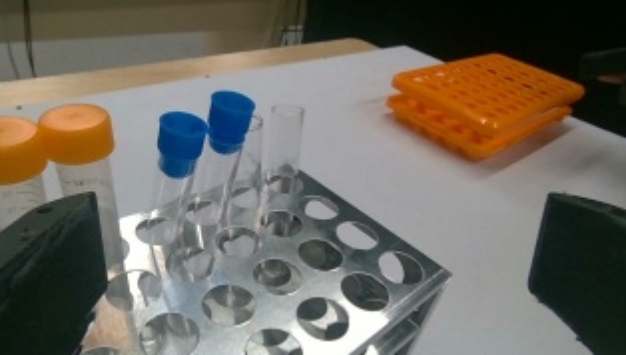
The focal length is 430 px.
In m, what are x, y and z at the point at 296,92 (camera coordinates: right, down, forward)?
(-0.021, -0.098, 0.506)

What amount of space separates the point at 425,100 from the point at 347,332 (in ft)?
1.127

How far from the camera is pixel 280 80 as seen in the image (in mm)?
528

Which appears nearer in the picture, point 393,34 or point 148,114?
point 148,114

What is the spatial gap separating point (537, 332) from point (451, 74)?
12.54 inches

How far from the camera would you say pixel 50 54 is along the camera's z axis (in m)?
1.851

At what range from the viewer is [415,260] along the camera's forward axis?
0.615 ft

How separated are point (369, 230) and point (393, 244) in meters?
0.013

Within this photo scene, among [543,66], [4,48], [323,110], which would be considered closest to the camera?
[323,110]

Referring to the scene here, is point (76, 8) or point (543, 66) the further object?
point (76, 8)

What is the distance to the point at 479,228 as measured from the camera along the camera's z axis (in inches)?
13.89

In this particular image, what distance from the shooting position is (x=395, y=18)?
1509 millimetres

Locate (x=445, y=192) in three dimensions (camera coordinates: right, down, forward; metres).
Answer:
(0.114, 0.013, 0.387)

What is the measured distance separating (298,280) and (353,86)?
42.6cm

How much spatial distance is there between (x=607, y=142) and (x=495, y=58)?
16.8 centimetres

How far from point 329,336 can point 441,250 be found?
0.181 meters

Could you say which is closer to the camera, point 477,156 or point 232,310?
point 232,310

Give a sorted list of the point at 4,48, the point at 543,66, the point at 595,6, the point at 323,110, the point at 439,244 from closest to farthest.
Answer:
1. the point at 439,244
2. the point at 323,110
3. the point at 595,6
4. the point at 543,66
5. the point at 4,48

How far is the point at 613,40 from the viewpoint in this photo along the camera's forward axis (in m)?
1.040

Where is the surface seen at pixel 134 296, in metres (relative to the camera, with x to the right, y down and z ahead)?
(-0.061, 0.041, 0.140)

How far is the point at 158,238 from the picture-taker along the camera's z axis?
0.164 m

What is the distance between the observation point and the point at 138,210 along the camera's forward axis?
0.927 ft

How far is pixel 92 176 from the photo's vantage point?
5.03 inches
